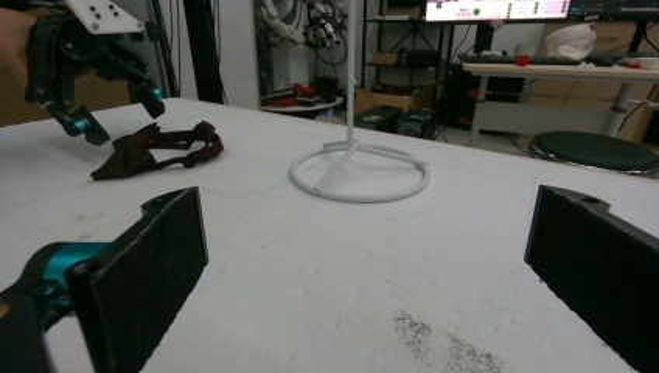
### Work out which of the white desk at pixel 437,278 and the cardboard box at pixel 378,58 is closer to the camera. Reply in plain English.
Measured from the camera, the closer of the white desk at pixel 437,278 and the cardboard box at pixel 378,58 is the white desk.

